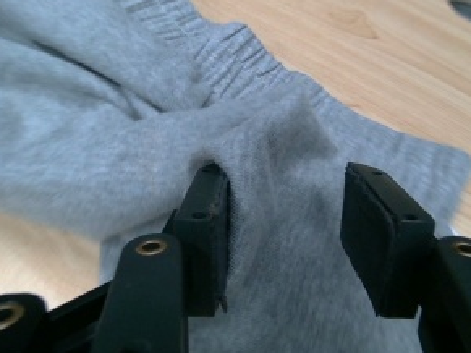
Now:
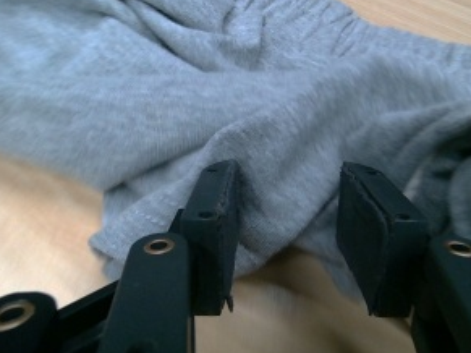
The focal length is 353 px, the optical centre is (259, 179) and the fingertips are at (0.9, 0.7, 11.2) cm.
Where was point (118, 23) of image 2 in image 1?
[113, 107]
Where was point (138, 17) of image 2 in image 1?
[129, 103]
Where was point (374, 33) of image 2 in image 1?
[336, 116]
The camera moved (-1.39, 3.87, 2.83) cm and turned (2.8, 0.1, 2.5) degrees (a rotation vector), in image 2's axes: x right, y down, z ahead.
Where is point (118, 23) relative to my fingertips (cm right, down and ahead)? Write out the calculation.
In image 1: (113, 107)
Lens distortion: small
With the camera's turn undone = (113, 107) rotated by (-2.8, -0.1, -2.5) degrees = (111, 131)
Shift in y = 131 − 23 = 108 px
Pixels from centre = 131 − 179 = -48 px
Depth = (focal length × move down − pixels from centre × move ahead) ÷ shift = (353 × 3.87 − (-48) × 2.83) ÷ 108 = (1366.11 − (-135.84)) ÷ 108 = 1501.95 ÷ 108 = 13.9 cm
Right of the camera = (x − centre x) × depth ÷ focal length = (118 − 259) × 13.9 ÷ 353 = -5.6 cm
Down from the camera = (y − centre y) × depth ÷ focal length = (23 − 179) × 13.9 ÷ 353 = -6.1 cm
Offset = (right, down, depth) − fingertips = (-5.6, -6.1, 13.9) − (0.9, 0.7, 11.2) = (-6.5, -6.8, 2.7) cm
Is that point where the fingertips would close? no
